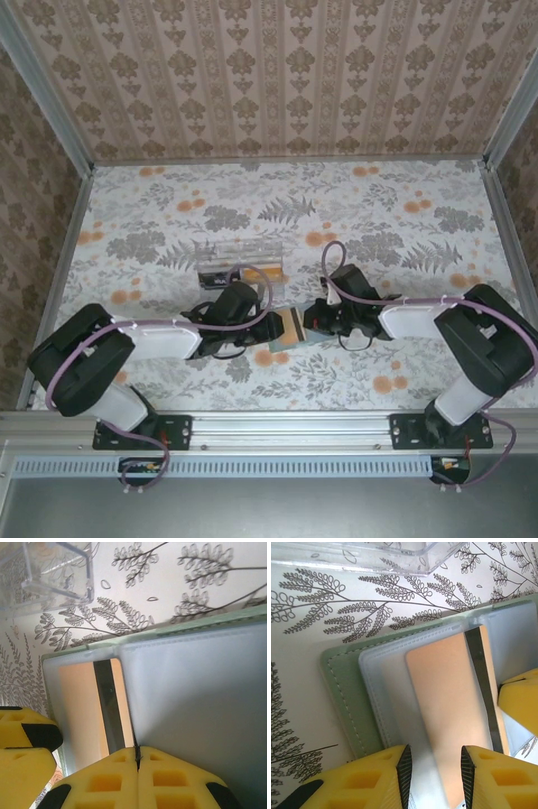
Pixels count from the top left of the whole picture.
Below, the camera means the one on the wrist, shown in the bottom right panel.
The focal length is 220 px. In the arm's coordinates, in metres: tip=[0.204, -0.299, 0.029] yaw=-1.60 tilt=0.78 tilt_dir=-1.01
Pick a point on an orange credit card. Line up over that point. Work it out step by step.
Orange credit card: at (444, 703)
Where the gripper would land: (423, 749)
Error right in the picture ~ 0.011 m
Error up in the picture ~ 0.020 m
Picture right, in the arm's axes = (cos(yaw), sin(yaw)) = (cos(-1.60), sin(-1.60)) = (-0.029, -1.000)
Picture up, in the arm's axes = (-sin(yaw), cos(yaw)) = (1.000, -0.029)
Move = error right * picture right + error up * picture up = 0.011 * (-0.029, -1.000) + 0.020 * (1.000, -0.029) = (0.020, -0.012) m
Target = tip + move = (0.204, -0.299) + (0.020, -0.012) = (0.224, -0.311) m
Length of the move = sqrt(0.020**2 + (-0.012)**2) = 0.023 m
Lined up to begin with (within 0.02 m)? 0.023 >= 0.02, so no
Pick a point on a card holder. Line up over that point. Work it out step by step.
Card holder: at (341, 692)
Where the gripper would land: (423, 749)
Error right in the picture ~ -0.035 m
Error up in the picture ~ 0.029 m
Picture right, in the arm's axes = (cos(yaw), sin(yaw)) = (cos(-1.60), sin(-1.60)) = (-0.029, -1.000)
Picture up, in the arm's axes = (-sin(yaw), cos(yaw)) = (1.000, -0.029)
Move = error right * picture right + error up * picture up = -0.035 * (-0.029, -1.000) + 0.029 * (1.000, -0.029) = (0.030, 0.034) m
Target = tip + move = (0.204, -0.299) + (0.030, 0.034) = (0.234, -0.265) m
Length of the move = sqrt(0.030**2 + 0.034**2) = 0.045 m
Lined up to begin with (within 0.02 m)? 0.045 >= 0.02, so no
